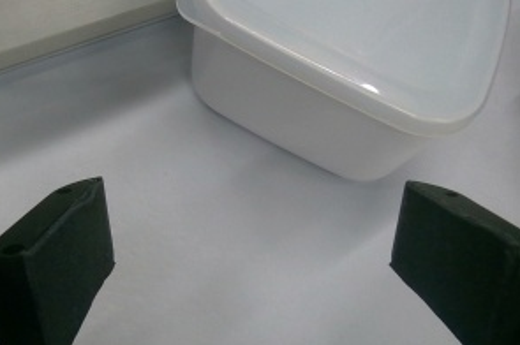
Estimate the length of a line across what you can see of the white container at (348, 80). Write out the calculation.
Actual span ≈ 12.3 cm
Opposite edges: (196, 90), (489, 90)
Apparent span = 489 - 196 = 293 px
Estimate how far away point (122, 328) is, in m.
0.153
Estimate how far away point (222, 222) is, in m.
0.176
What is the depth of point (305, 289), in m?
0.171
